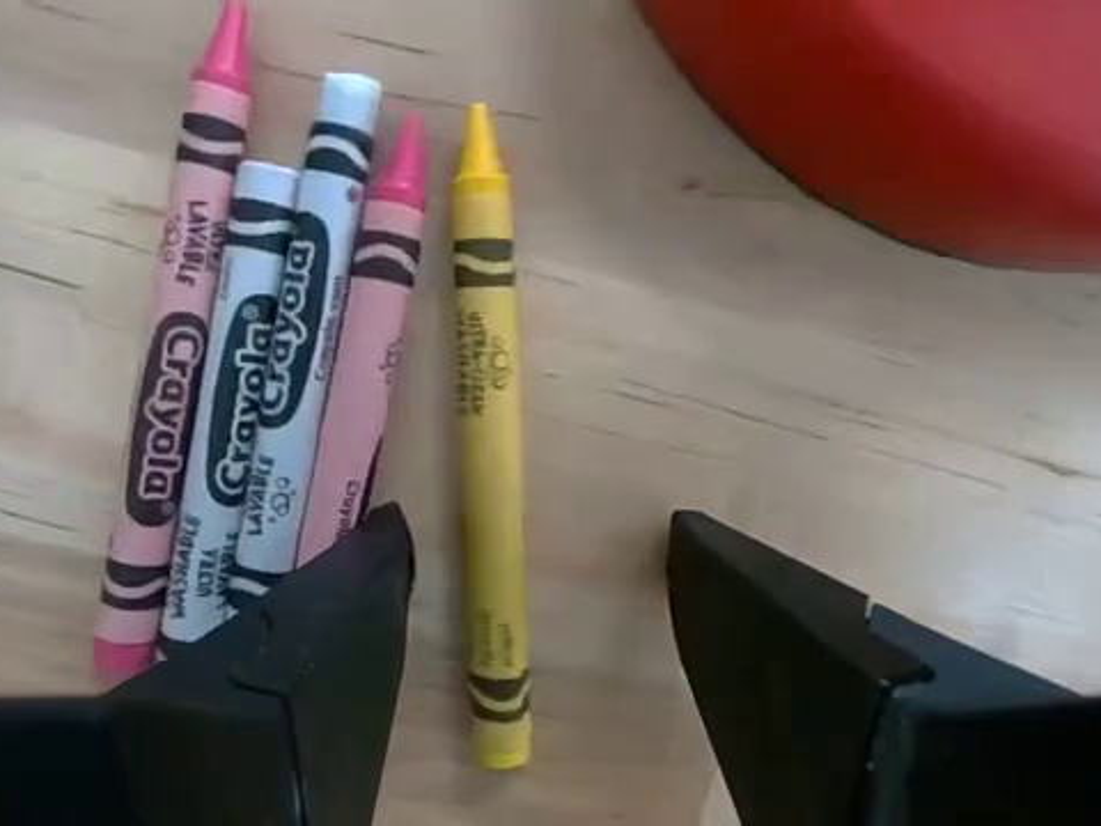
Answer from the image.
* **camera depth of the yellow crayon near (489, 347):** 0.103 metres
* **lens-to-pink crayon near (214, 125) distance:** 0.100 metres
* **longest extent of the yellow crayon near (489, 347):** 0.094 metres
